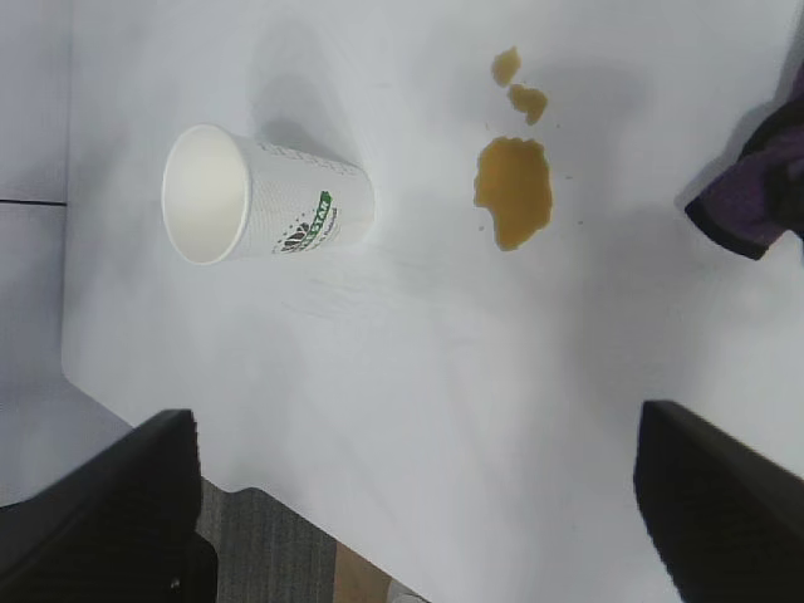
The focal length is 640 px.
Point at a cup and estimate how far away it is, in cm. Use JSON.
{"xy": [264, 195], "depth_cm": 33.5}
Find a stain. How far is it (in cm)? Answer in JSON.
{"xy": [513, 189], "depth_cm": 36.4}
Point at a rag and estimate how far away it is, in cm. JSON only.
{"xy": [754, 195], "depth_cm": 25.9}
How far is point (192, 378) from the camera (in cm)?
57.2
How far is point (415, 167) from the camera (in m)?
0.41
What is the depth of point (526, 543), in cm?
35.9
